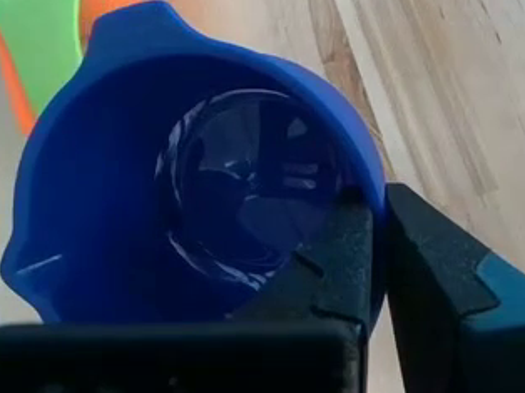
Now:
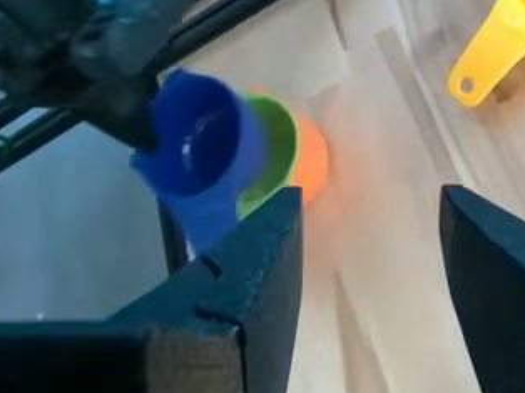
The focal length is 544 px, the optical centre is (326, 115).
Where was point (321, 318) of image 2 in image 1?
hidden
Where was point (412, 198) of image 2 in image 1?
[265, 12]
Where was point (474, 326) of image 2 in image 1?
on the gripper
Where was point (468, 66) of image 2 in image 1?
out of view
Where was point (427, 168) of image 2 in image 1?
out of view
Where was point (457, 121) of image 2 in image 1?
out of view
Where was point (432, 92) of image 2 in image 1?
out of view
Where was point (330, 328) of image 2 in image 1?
hidden
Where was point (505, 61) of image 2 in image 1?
out of view
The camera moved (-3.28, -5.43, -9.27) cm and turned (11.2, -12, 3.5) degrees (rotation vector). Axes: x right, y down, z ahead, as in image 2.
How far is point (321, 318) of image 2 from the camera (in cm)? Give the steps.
Same point in image 1: hidden, so can't triangulate
Depth by eye ≈ 37.5 cm
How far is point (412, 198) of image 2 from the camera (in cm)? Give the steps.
Same point in image 1: (265, 12)
Lens distortion: small
Corrected for the turn = (265, 12) rotated by (-11.2, 12, -3.5) degrees = (377, 120)
Shift in y = 120 - 198 = -78 px
Pixels from centre = 120 - 115 = 5 px
Depth = (focal length · move down - pixels from centre · move ahead) / shift = (544 · (-5.43) - 5 · (-9.27)) / (-78) = (-2953.92 - (-46.35)) / (-78) = -2907.57 / (-78) = 37.3 cm
